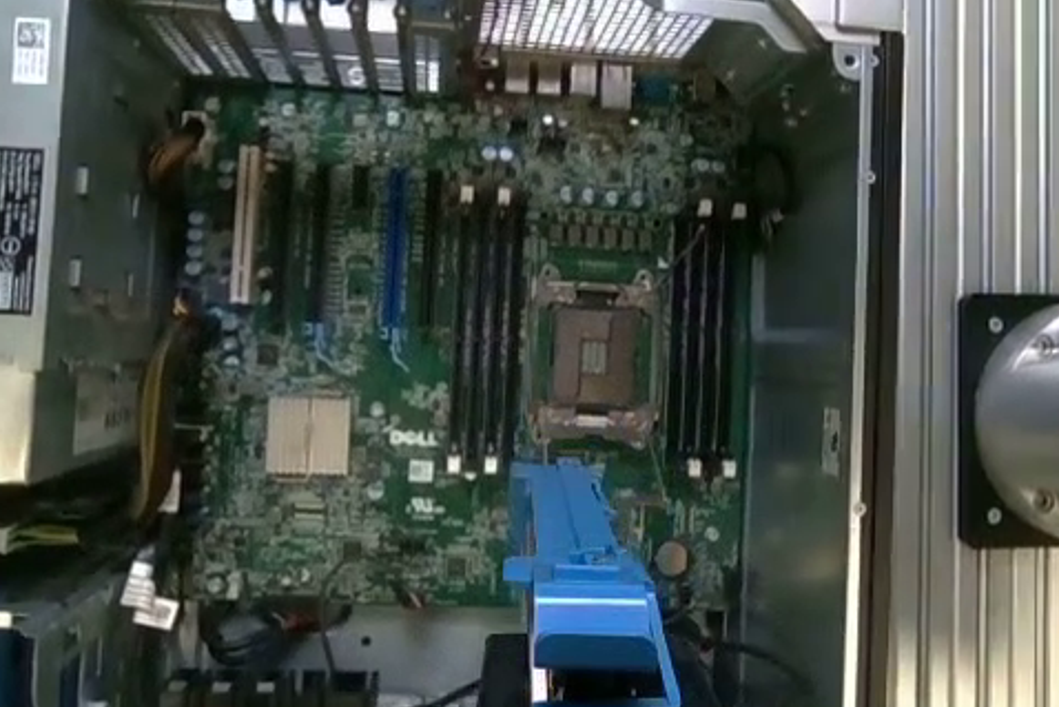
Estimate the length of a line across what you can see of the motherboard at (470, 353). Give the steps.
Actual size ≈ 28.5 cm
Opposite edges: (470, 103), (470, 603)
Size in the image = 603 − 103 = 500 px
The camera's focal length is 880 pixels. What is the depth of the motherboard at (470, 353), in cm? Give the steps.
Distance = focal length × actual size ÷ size in the image = 880 × 28.5 ÷ 500 = 50.2 cm
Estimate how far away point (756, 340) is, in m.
0.51
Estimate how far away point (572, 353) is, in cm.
50.0
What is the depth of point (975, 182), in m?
0.56
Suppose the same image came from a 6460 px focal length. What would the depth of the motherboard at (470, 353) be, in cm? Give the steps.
Distance = focal length × actual size ÷ size in the image = 6460 × 28.5 ÷ 500 = 368.2 cm
